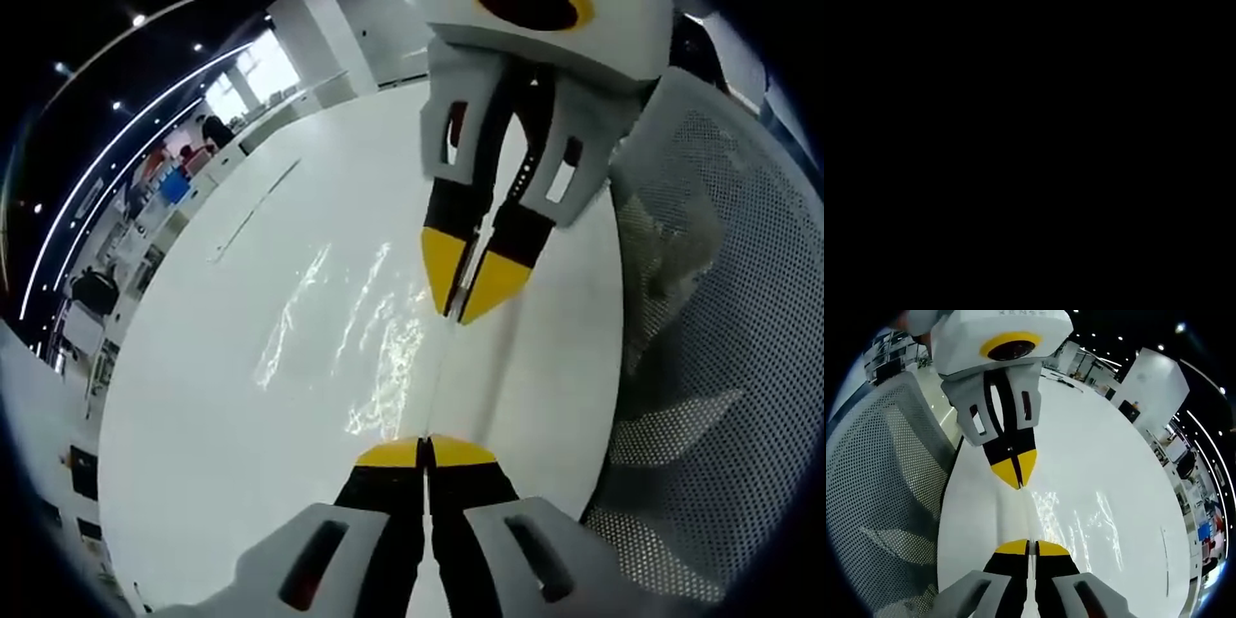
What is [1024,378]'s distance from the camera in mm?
95

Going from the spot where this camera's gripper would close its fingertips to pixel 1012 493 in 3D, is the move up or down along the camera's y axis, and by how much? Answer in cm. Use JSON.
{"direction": "up", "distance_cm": 2.5}

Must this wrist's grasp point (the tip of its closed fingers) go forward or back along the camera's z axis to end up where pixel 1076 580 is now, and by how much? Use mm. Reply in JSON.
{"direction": "back", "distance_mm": 78}

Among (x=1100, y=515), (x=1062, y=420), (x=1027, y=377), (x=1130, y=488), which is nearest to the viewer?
(x=1027, y=377)

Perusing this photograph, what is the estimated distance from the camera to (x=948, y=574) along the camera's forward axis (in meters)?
0.102

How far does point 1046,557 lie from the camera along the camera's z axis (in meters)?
0.081

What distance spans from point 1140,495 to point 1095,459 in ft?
0.673

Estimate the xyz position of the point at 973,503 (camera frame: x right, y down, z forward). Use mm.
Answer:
(-80, 42, 170)

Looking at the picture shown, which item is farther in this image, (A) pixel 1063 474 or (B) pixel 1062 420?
(B) pixel 1062 420

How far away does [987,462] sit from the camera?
8.53 inches

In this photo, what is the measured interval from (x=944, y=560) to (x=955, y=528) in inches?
1.78

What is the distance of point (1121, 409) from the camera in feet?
5.887

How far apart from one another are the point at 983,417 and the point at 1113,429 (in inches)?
26.58

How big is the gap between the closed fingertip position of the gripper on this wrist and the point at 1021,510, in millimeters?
65

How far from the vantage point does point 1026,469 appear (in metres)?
0.153

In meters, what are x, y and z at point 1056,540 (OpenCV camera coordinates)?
(0.035, 0.097, 0.174)

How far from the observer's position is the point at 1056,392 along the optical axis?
0.587m

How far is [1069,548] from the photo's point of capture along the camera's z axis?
0.172 meters

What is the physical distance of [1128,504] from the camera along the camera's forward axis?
10.70 inches

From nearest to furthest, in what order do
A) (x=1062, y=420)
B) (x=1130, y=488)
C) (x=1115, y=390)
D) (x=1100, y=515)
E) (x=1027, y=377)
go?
(x=1027, y=377), (x=1100, y=515), (x=1130, y=488), (x=1062, y=420), (x=1115, y=390)

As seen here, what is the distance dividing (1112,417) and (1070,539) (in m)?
0.884

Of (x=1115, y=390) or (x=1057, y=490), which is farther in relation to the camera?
(x=1115, y=390)

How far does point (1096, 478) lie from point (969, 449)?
10.73 inches

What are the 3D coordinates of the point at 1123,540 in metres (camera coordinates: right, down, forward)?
(0.190, 0.140, 0.205)

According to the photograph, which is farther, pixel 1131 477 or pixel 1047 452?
pixel 1131 477

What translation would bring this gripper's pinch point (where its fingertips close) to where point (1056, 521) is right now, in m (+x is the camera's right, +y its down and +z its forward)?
(0.026, 0.018, 0.065)

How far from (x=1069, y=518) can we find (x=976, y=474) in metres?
0.162
